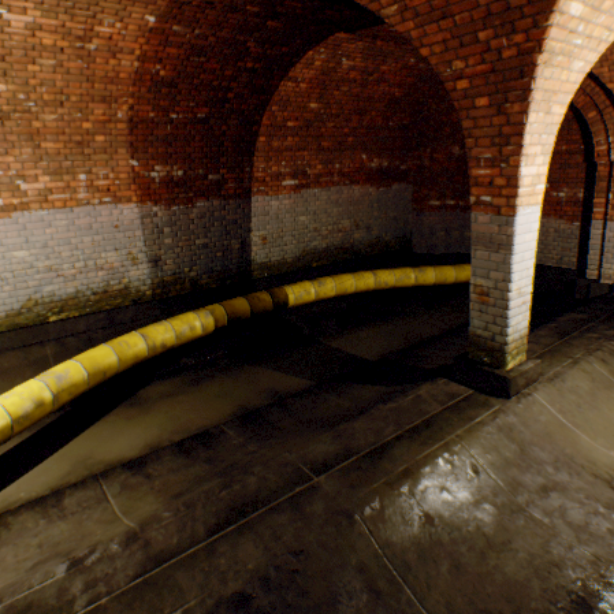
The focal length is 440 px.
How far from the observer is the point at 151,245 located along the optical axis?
7.01 metres

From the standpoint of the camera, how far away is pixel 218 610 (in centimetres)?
259

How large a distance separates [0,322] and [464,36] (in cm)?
664

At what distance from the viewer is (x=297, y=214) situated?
342 inches

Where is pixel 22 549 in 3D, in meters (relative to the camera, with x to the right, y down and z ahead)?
(-2.07, 1.73, 3.31)

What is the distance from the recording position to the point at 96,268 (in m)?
6.58

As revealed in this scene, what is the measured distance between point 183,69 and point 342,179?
4211 millimetres

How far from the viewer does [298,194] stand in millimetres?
8591

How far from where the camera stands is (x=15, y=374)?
5.76 metres

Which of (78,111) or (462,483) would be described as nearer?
(462,483)

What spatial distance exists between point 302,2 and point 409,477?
5.14 metres

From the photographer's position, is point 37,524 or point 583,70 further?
point 583,70

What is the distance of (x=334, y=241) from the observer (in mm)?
9501

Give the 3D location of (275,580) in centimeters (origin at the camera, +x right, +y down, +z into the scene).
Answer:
(-20, 158, 278)

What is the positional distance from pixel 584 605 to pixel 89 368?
15.8 feet

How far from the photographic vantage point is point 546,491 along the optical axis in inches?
150

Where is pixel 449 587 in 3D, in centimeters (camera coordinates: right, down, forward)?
(88, 173, 303)

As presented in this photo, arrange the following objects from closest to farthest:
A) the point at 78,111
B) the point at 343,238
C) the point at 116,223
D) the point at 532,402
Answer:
the point at 532,402 → the point at 78,111 → the point at 116,223 → the point at 343,238

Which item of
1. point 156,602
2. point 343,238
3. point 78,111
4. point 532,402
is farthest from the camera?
point 343,238

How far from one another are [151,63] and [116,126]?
1.05 meters

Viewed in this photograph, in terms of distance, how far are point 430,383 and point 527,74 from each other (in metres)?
3.10

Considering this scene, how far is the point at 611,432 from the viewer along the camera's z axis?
14.9 ft
